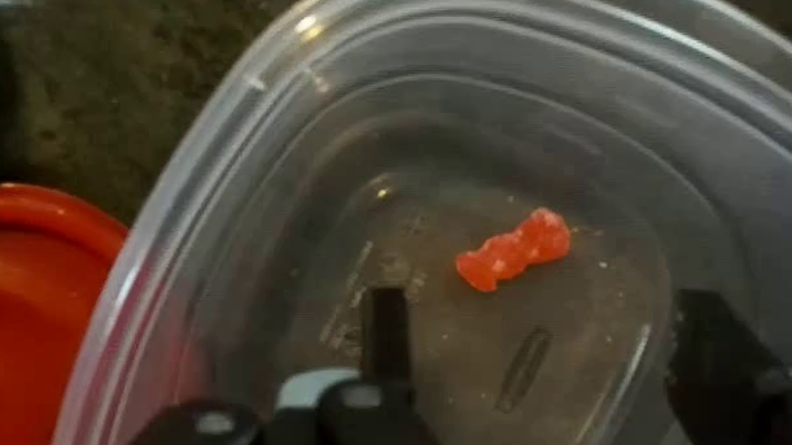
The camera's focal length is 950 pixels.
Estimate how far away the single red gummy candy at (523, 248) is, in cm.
24.8
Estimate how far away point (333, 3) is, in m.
0.159
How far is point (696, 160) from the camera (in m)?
0.197
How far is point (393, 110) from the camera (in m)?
0.237
